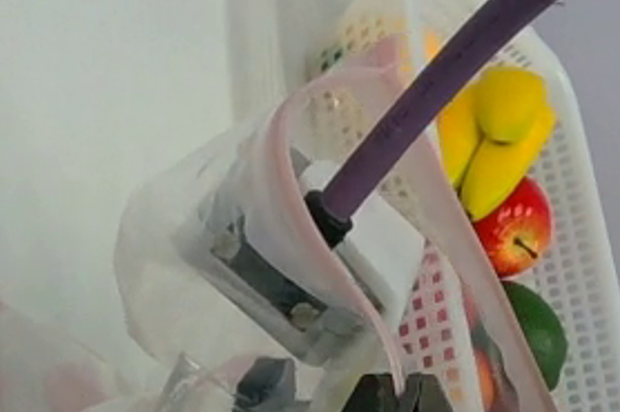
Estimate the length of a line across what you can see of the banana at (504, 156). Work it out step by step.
Physical size ≈ 3.6 cm
Edges: (482, 140), (525, 172)
Size in the image = √((525 − 482)² + (172 − 140)²) = 54 px
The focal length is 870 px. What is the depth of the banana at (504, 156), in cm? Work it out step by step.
Depth = focal length × physical size / size in the image = 870 × 3.6 / 54 = 58.0 cm
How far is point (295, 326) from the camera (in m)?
0.163
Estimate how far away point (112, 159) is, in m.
0.412
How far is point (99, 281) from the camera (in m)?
0.385
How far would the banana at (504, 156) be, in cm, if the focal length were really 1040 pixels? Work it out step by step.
Depth = focal length × physical size / size in the image = 1040 × 3.6 / 54 = 69.3 cm
